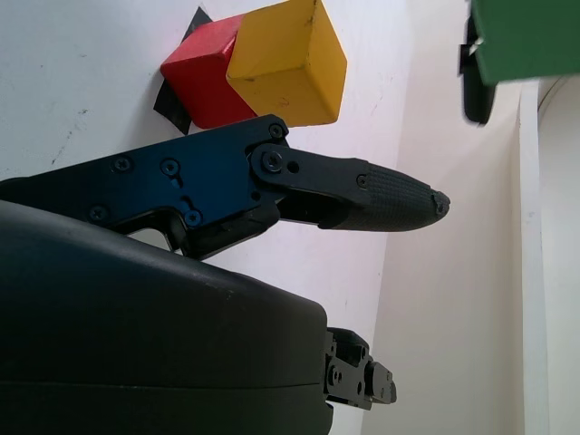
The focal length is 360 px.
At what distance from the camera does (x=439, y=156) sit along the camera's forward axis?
2.591ft

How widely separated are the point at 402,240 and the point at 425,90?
0.384 meters

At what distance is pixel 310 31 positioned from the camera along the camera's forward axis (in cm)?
17.3

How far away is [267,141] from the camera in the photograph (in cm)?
9.5

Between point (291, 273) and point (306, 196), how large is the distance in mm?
285

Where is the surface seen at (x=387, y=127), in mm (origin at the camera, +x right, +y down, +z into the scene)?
(177, -180, 702)

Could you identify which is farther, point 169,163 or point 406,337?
point 406,337

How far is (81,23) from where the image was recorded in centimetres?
16.9

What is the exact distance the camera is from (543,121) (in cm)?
77.6

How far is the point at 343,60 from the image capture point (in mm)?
211

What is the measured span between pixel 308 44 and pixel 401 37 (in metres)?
0.735

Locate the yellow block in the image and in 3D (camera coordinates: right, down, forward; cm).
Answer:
(287, 65), at (-0.5, -7.4, 17.2)

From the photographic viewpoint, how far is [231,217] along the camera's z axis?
8.7cm

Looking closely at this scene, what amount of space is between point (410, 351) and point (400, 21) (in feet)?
2.271

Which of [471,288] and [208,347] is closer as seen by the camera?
[208,347]

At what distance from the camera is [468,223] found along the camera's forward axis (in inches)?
28.37

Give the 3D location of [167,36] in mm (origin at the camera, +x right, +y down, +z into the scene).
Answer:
(-81, -112, 218)

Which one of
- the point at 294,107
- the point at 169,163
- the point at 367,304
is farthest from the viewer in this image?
the point at 367,304
